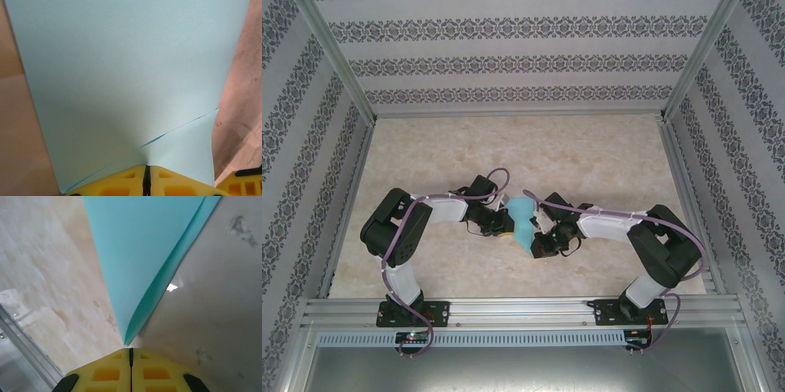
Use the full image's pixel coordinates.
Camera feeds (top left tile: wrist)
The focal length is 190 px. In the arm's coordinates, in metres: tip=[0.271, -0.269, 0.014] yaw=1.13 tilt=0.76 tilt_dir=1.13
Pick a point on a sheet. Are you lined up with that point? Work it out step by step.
Sheet: at (129, 74)
Spot straight below the gripper: (144, 172)
Gap right in the image ≈ -0.008 m
Gap up in the image ≈ 0.053 m
Image right, in the arm's axes = (cos(yaw), sin(yaw)) = (cos(1.13), sin(1.13)) = (0.427, 0.904)
Image up, in the arm's axes = (-sin(yaw), cos(yaw)) = (-0.904, 0.427)
Move = gap right * image right + gap up * image up = -0.008 * (0.427, 0.904) + 0.053 * (-0.904, 0.427) = (-0.051, 0.015) m
Goal = tip + move = (0.271, -0.269) + (-0.051, 0.015) = (0.220, -0.254) m
Distance to move = sqrt((-0.051)^2 + 0.015^2) = 0.053 m
Lined up (within 0.02 m)? 0.053 >= 0.02, so no
